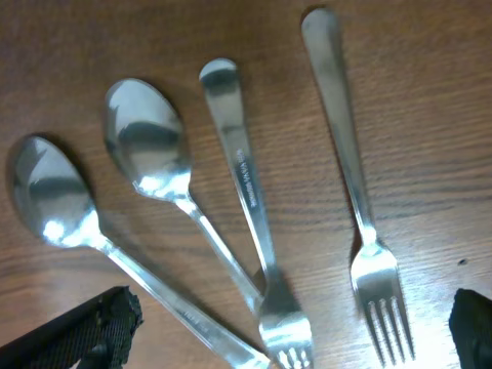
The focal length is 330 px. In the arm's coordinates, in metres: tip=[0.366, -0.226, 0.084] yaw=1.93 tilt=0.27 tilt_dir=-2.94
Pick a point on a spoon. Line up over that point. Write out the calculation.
Spoon: at (50, 195)
Where the gripper would land: (283, 218)
Gap right in the image ~ -0.123 m
Gap up in the image ~ 0.014 m
Image right, in the arm's axes = (cos(yaw), sin(yaw)) = (cos(1.93), sin(1.93)) = (-0.352, 0.936)
Image up, in the arm's axes = (-sin(yaw), cos(yaw)) = (-0.936, -0.352)
Move = gap right * image right + gap up * image up = -0.123 * (-0.352, 0.936) + 0.014 * (-0.936, -0.352) = (0.030, -0.120) m
Goal = tip + move = (0.366, -0.226) + (0.030, -0.120) = (0.396, -0.346) m
Distance to move = sqrt(0.030**2 + (-0.120)**2) = 0.124 m
Already lined up (within 0.02 m)? 0.124 >= 0.02, so no
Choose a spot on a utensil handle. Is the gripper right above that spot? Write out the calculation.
Utensil handle: at (321, 32)
Where the gripper would land: (283, 218)
Gap right in the image ~ 0.019 m
Gap up in the image ~ 0.099 m
Image right, in the arm's axes = (cos(yaw), sin(yaw)) = (cos(1.93), sin(1.93)) = (-0.352, 0.936)
Image up, in the arm's axes = (-sin(yaw), cos(yaw)) = (-0.936, -0.352)
Move = gap right * image right + gap up * image up = 0.019 * (-0.352, 0.936) + 0.099 * (-0.936, -0.352) = (-0.099, -0.017) m
Goal = tip + move = (0.366, -0.226) + (-0.099, -0.017) = (0.267, -0.243) m
Distance to move = sqrt((-0.099)**2 + (-0.017)**2) = 0.100 m
Lined up (within 0.02 m)? 0.100 >= 0.02, so no
